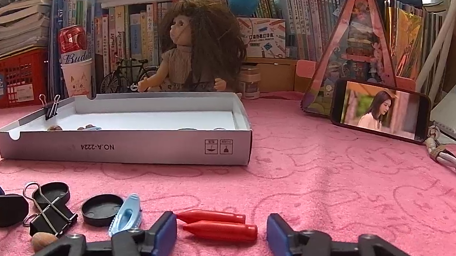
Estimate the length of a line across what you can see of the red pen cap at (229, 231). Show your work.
Actual span ≈ 4.6 cm
Edge pixels: (183, 228), (257, 234)
Span in the image = √((257 − 183)² + (234 − 228)²) = 74 px
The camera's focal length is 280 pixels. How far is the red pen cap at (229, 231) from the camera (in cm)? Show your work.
Depth = focal length × actual span / span in the image = 280 × 4.6 / 74 = 17.4 cm
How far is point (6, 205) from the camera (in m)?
0.141
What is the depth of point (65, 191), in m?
0.201
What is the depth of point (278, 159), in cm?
28.3
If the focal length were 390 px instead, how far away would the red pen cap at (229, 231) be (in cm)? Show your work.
Depth = focal length × actual span / span in the image = 390 × 4.6 / 74 = 24.2 cm
